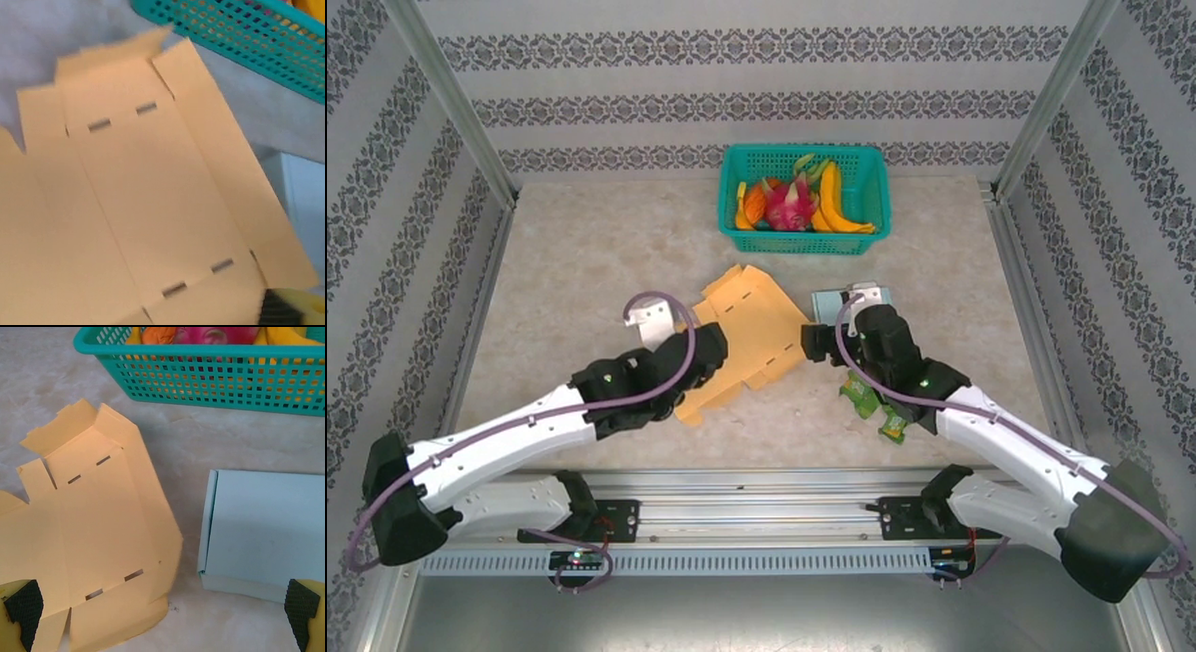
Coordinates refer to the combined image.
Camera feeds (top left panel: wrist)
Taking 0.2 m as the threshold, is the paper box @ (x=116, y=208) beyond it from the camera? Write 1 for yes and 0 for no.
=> 1
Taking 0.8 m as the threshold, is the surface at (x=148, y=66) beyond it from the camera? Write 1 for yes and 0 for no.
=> 0
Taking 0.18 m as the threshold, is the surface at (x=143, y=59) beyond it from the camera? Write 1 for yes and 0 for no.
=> 1
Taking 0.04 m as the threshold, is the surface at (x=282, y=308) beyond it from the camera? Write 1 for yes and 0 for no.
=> 1
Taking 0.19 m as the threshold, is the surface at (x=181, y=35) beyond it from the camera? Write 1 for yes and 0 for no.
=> 1
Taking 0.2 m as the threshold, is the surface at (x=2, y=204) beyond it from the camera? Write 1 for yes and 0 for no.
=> 1
